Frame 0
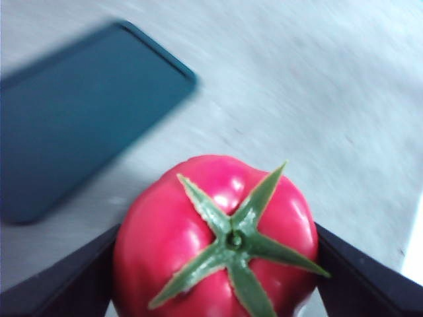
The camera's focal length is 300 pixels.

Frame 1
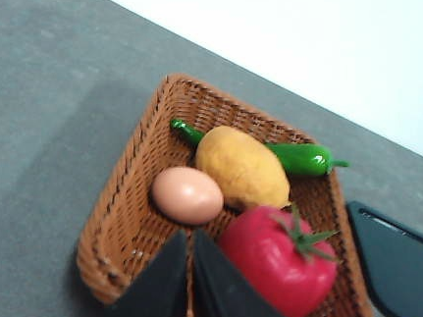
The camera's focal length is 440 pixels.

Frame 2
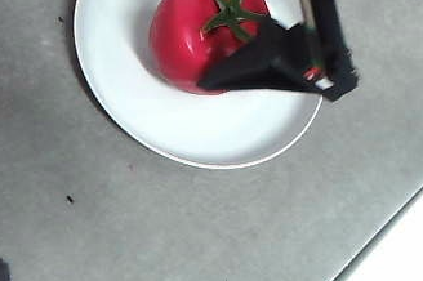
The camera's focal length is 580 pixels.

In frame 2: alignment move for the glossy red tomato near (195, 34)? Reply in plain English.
Aiming the tool tip at the glossy red tomato near (195, 34) without moving forward requires 2.1 centimetres to the left and 0.2 centimetres up.
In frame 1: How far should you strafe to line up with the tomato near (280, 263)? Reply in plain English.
The side-to-side move that centers the gripper on the tomato near (280, 263) is 5.6 centimetres to the right.
